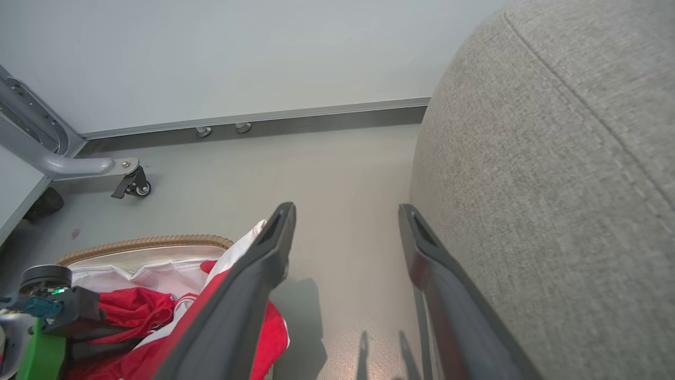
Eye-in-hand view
When the point at <347, 322> and the point at <232, 126> are compared by camera distance, the farther is the point at <232, 126>.
From the viewpoint of this photo, the point at <594, 45> is 11 cm away.
Between the point at <89, 25> and the point at <48, 176>, the one lying at greater depth is the point at <48, 176>.
Of the point at <315, 189> and the point at <380, 254>, the lower depth value goes to the point at <380, 254>.
As the crow flies, the point at <347, 322> to the point at <315, 189> is 24 cm.
The point at <48, 176> lies at a distance from the point at <380, 254> of about 70 cm.
Taking depth into account, the point at <594, 45> and the point at <232, 126> are 69 cm apart.
